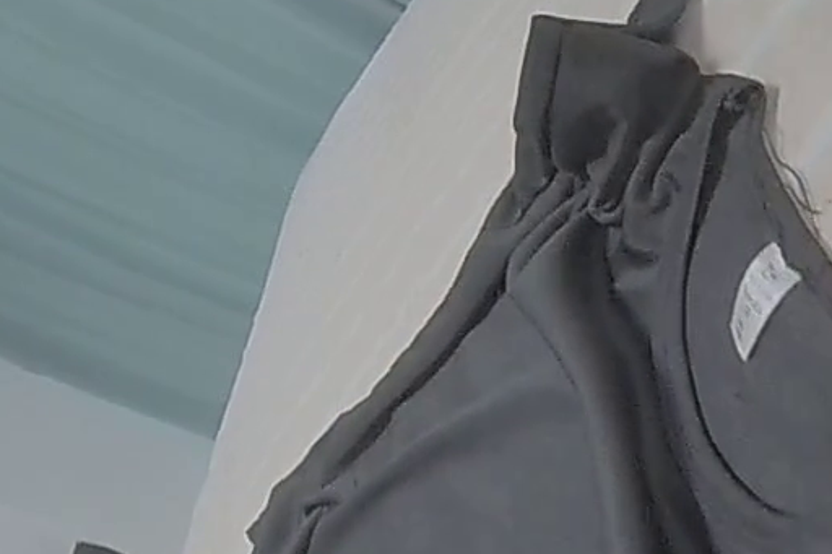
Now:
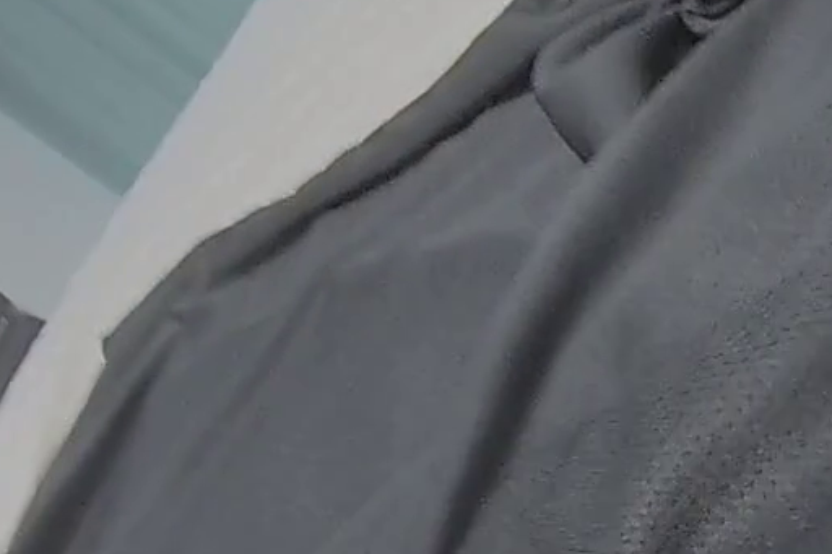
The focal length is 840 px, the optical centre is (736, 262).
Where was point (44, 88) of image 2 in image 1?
[106, 356]
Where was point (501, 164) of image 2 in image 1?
[519, 340]
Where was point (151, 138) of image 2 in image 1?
[216, 376]
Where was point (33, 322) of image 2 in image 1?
out of view
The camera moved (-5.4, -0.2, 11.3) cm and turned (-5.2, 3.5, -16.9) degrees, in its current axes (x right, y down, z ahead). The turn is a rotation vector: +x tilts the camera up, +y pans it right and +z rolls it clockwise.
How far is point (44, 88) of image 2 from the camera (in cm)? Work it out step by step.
In image 1: (106, 356)
Lens distortion: too large to triangulate
Estimated depth: about 185.1 cm
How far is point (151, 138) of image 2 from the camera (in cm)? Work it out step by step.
In image 1: (216, 376)
Lens distortion: too large to triangulate
Estimated depth: about 201.6 cm
